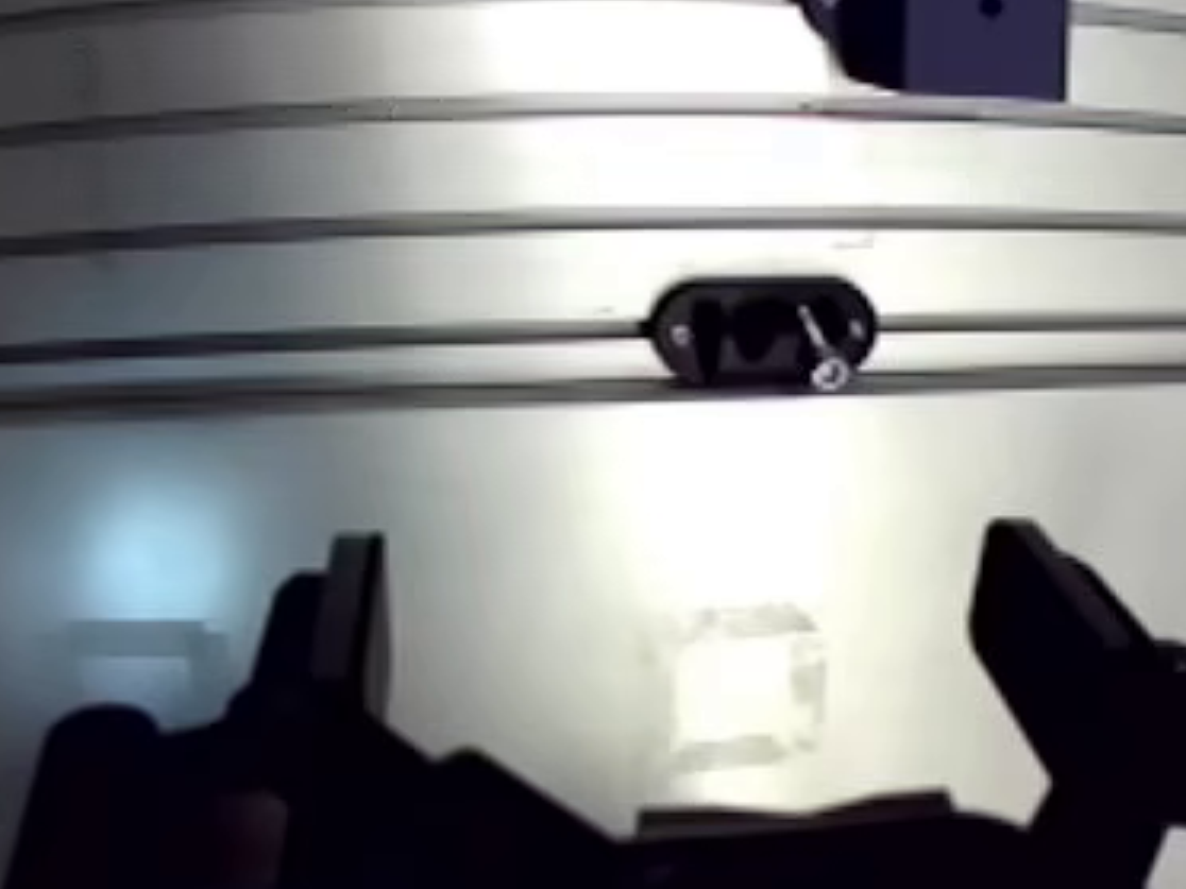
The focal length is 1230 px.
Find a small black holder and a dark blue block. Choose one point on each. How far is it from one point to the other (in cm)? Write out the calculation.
Small black holder: pixel (718, 332), depth ~ 52.7 cm
Dark blue block: pixel (948, 43), depth ~ 43.0 cm
Difference across the image ~ 13.1 cm
Depth difference = 52.7 - 43.0 = 9.7 cm
Total distance = sqrt(difference across the image**2 + depth difference**2) = sqrt(13.1**2 + 9.7**2) = 16.3 cm
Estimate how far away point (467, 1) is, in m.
0.49
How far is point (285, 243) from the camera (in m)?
0.52
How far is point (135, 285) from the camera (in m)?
0.53
